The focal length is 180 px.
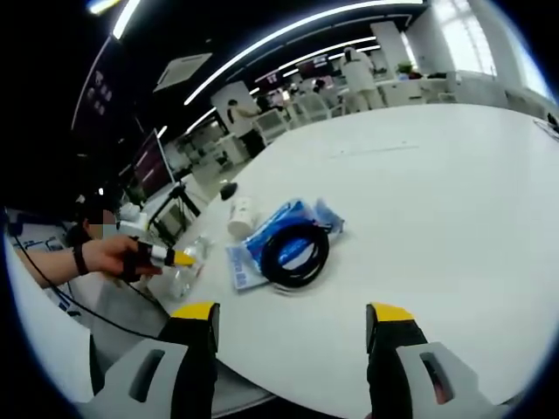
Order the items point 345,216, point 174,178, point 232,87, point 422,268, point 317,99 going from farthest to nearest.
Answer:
1. point 232,87
2. point 317,99
3. point 174,178
4. point 345,216
5. point 422,268

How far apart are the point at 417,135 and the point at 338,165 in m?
0.294

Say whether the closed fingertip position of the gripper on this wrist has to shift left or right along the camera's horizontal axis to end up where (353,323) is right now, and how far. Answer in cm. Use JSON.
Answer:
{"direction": "right", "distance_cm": 6.5}

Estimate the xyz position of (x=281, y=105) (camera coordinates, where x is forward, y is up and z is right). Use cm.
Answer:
(310.9, 218.6, -11.4)

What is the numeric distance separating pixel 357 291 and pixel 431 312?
0.100 metres

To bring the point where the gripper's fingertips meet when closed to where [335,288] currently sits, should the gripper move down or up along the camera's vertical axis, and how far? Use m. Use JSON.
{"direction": "down", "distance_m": 0.038}

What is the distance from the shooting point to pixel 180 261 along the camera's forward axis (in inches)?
12.93

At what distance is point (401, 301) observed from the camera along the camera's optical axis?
0.169 metres

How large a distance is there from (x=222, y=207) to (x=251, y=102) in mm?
4744

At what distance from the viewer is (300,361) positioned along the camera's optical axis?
165mm

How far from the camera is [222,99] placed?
4.102 meters

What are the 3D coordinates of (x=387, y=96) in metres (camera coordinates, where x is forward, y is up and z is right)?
(2.113, 1.897, 1.557)

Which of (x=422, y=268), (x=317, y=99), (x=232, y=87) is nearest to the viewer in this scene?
(x=422, y=268)

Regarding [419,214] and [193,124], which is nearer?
[419,214]

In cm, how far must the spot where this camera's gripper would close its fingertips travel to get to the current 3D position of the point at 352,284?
12.1

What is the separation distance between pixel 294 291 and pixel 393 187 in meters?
0.269

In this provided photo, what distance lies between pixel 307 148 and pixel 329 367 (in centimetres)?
70.9

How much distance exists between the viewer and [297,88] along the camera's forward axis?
9.399 ft

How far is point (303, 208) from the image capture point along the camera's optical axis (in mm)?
324

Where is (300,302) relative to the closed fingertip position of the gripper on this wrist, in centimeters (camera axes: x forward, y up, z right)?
(10.4, -6.0, 0.6)

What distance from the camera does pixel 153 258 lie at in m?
0.294

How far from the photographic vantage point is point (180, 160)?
4.558 metres

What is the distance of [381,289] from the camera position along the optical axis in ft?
0.637

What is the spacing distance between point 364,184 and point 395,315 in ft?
1.087

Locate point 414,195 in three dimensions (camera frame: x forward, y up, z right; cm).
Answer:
(27.7, 4.0, 23.0)

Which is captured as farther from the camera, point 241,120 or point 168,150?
point 168,150

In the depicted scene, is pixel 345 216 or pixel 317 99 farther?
pixel 317 99
